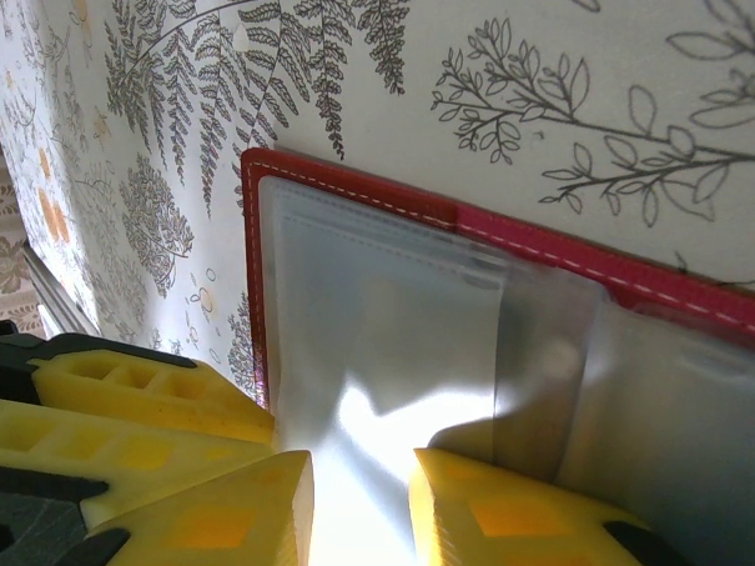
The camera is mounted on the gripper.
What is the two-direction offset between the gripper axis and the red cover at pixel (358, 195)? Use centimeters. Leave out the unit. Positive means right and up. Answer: [-0.1, 4.8]
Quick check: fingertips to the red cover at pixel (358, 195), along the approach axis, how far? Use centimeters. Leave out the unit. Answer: 2.1
